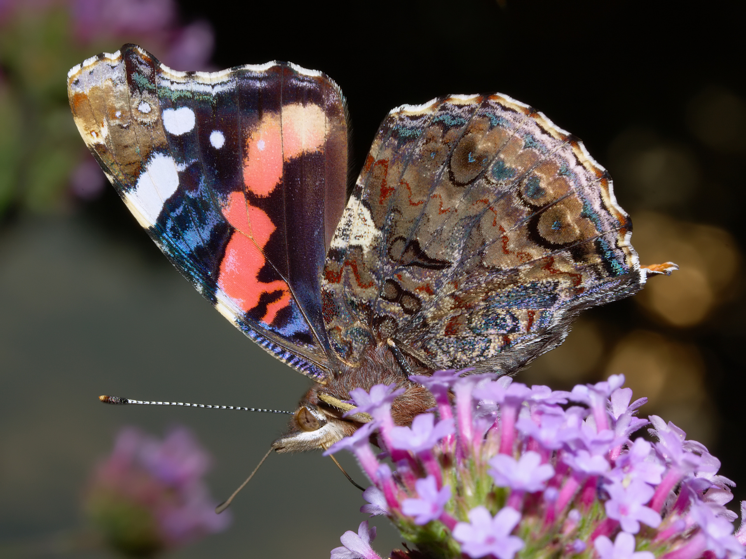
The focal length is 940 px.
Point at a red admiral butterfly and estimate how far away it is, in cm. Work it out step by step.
Pixel: (372, 259)
Edges: (81, 134), (636, 290)
Size in pixels = sqrt((636 - 81)^2 + (290 - 134)^2) = 577 px
Physical size: about 4.4 cm
Depth = focal length * physical size / size in pixels = 940 * 4.4 / 577 = 7.2 cm
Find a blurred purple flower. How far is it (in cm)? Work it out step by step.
Pixel: (154, 493)
Edges: (86, 497), (207, 490)
Size in pixels = sqrt((207 - 86)^2 + (497 - 490)^2) = 121 px
Physical size: about 1.4 cm
Depth = focal length * physical size / size in pixels = 940 * 1.4 / 121 = 10.9 cm
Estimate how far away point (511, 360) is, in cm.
7.2
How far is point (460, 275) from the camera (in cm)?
7.1
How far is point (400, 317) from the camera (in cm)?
7.2
